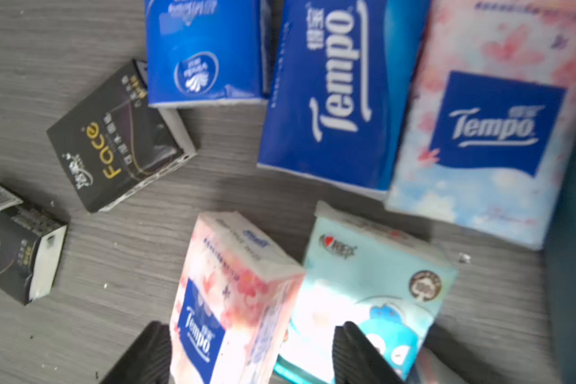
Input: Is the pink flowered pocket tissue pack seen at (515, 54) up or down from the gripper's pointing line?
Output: Up.
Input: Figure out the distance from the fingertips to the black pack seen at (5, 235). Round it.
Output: 6 inches.
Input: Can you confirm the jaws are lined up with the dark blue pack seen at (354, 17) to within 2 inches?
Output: No.
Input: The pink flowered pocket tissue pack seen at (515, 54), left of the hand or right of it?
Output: Right.
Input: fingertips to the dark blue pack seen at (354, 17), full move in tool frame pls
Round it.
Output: Right 1 inch, up 3 inches, forward 2 inches.
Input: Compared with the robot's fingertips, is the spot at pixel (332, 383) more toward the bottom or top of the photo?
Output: The spot at pixel (332, 383) is closer to the bottom edge than the robot's fingertips.
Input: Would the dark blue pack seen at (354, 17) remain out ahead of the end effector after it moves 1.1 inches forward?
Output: Yes.
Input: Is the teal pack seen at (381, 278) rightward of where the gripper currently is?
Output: Yes.
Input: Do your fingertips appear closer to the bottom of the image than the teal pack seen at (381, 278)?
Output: Yes.
